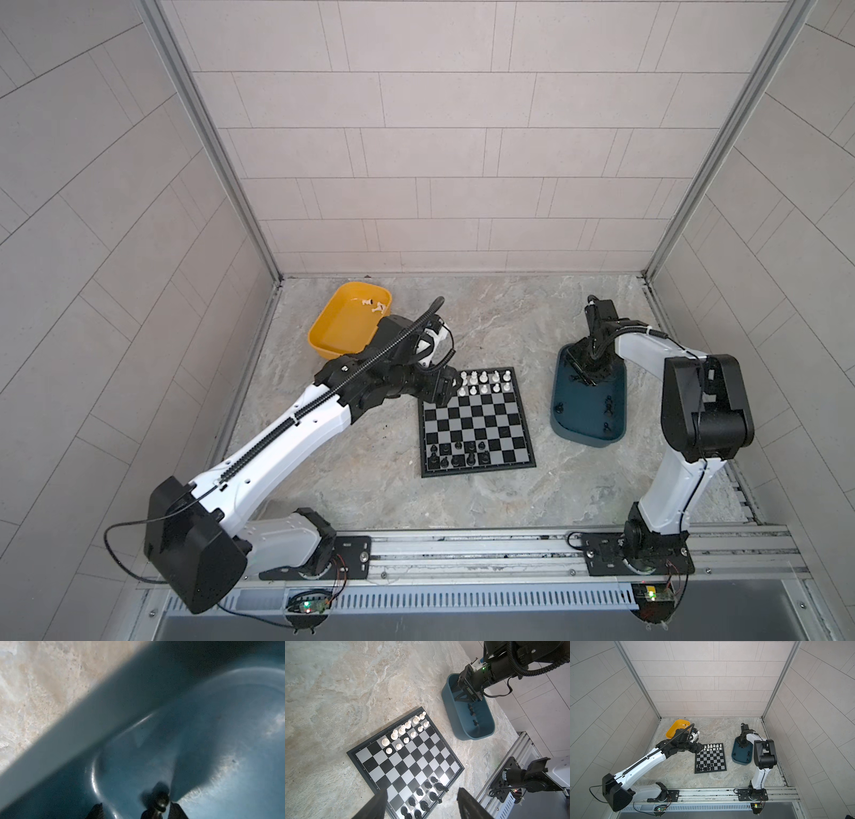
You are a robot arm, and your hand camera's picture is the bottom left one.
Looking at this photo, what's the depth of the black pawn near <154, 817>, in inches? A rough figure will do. about 4 inches
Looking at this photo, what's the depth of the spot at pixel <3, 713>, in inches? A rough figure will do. about 5 inches
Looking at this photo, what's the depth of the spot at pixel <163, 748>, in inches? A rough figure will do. about 4 inches
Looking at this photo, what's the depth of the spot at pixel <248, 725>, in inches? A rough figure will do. about 3 inches
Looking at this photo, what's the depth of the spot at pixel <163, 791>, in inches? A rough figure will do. about 4 inches
